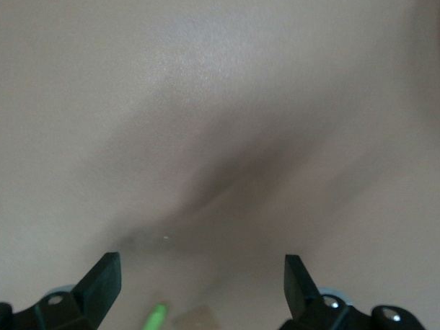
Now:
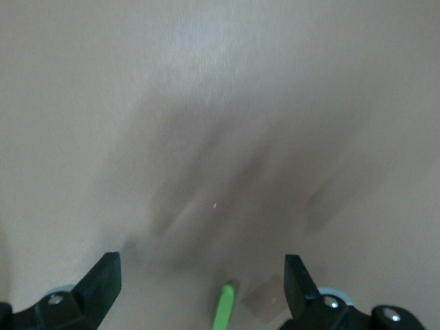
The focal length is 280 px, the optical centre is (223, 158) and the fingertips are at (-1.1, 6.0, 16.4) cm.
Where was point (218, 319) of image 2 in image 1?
out of view
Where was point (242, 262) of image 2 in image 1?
[178, 289]
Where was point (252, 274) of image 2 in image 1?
[185, 297]
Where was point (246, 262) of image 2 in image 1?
[181, 289]
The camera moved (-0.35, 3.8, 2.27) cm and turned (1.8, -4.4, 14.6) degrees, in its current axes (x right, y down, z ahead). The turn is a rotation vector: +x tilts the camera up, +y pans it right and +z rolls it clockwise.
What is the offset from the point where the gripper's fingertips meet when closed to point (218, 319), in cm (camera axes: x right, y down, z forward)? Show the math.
In image 1: out of view, so can't triangulate
Depth by eye ≈ 17.4 cm
Right of the camera = (x − centre x) × depth / focal length = (218 − 223) × 17.4 / 280 = -0.3 cm
Down from the camera = (y − centre y) × depth / focal length = (319 − 158) × 17.4 / 280 = 10.0 cm
From the fingertips = (right, down, depth) − fingertips = (-0.3, 10.0, 17.4) − (-1.1, 6.0, 16.4) = (0.8, 4.0, 1.0) cm
If I closed now, would that point be between the fingertips? no
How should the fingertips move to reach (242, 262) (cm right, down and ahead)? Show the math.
In image 1: (178, 289)
Lens distortion: small
Corrected for the turn = (178, 289) rotated by (-1.8, 4.4, -14.6) degrees = (235, 304)
Disparity in y = 304 − 262 = 42 px
Pixels from centre = 304 − 158 = 146 px
Depth = (focal length × move down − pixels from centre × move ahead) / disparity = (280 × 3.8 − 146 × 2.27) / 42 = (1064 − 331.42) / 42 = 732.58 / 42 = 17.4 cm
Right of the camera = (x − centre x) × depth / focal length = (242 − 223) × 17.4 / 280 = 1.2 cm
Down from the camera = (y − centre y) × depth / focal length = (262 − 158) × 17.4 / 280 = 6.5 cm
From the fingertips = (right, down, depth) − fingertips = (1.2, 6.5, 17.4) − (-1.1, 6.0, 16.4) = (2.3, 0.5, 1.0) cm
If I closed now, would that point be between the fingertips? maybe
